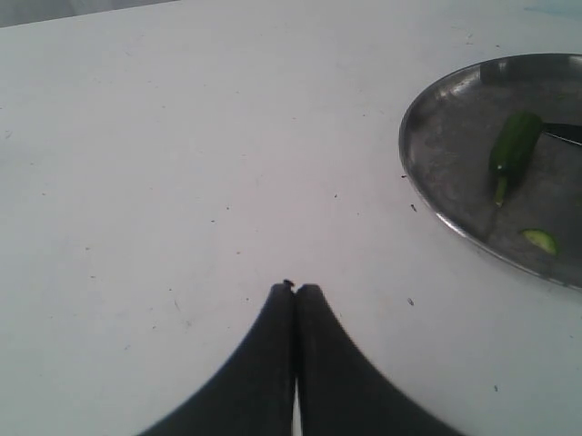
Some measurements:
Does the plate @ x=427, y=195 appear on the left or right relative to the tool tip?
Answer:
right
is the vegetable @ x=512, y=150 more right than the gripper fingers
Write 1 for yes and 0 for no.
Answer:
1
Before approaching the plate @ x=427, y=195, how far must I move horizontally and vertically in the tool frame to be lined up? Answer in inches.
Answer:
right by 3.6 in / down by 1.3 in
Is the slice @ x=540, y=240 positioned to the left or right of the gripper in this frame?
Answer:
right
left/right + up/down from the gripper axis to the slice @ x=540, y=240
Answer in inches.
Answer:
right by 5.9 in / down by 1.9 in
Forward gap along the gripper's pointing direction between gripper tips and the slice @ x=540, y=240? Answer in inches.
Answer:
about 5.7 in
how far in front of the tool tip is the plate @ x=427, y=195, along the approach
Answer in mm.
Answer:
about 182 mm
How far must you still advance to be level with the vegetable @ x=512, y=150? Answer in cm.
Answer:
about 20.2 cm
